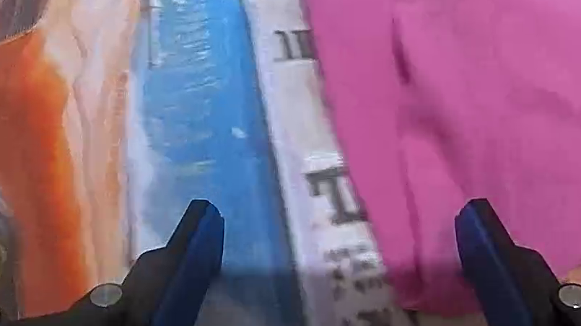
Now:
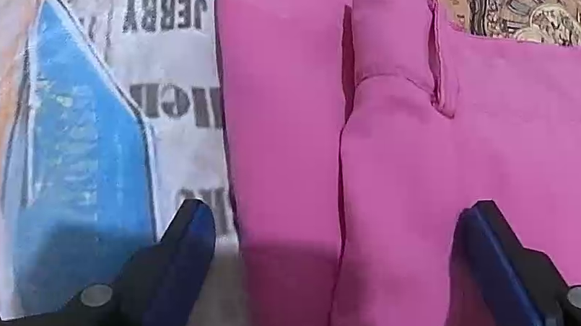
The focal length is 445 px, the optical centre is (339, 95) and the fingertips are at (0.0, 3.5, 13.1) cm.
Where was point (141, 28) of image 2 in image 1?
out of view
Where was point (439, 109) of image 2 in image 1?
out of view
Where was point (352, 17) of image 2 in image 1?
out of view
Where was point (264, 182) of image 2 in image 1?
[336, 41]
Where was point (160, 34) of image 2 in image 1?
out of view
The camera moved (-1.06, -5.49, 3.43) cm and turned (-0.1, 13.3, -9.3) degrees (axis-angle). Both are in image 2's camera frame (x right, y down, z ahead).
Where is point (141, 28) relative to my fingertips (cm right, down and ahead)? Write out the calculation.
In image 1: out of view, so can't triangulate
Depth by eye ≈ 14.0 cm
Right of the camera ≈ -6.8 cm
Down from the camera ≈ -2.3 cm
From the fingertips = (right, down, depth) − fingertips = (-6.8, -2.3, 14.0) − (0.0, 3.5, 13.1) = (-6.8, -5.8, 0.9) cm
Would the fingertips close on that exact spot? no
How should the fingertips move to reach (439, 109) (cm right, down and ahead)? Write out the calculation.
In image 1: out of view, so can't triangulate
Depth by eye ≈ 13.2 cm
Right of the camera = (x − centre x) × depth / focal length = (439 − 339) × 13.2 / 445 = 3.0 cm
Down from the camera = (y − centre y) × depth / focal length = (109 − 95) × 13.2 / 445 = 0.4 cm
From the fingertips = (right, down, depth) − fingertips = (3.0, 0.4, 13.2) − (0.0, 3.5, 13.1) = (3.0, -3.1, 0.1) cm
Would the fingertips close on that exact spot? no
